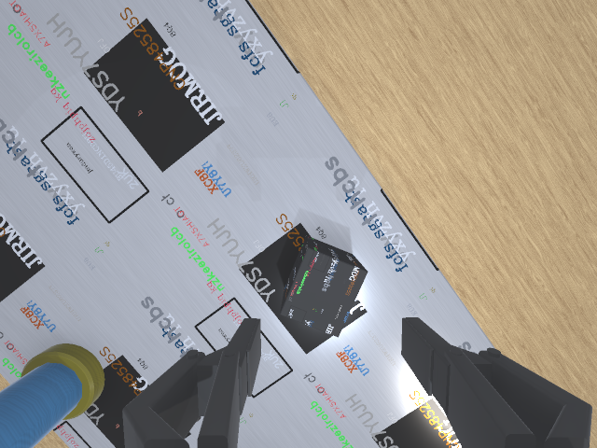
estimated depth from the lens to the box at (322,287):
24.4 cm
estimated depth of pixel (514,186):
108.7 cm
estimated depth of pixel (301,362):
33.0 cm
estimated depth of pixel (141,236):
31.3 cm
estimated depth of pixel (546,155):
107.2 cm
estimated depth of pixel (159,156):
30.3 cm
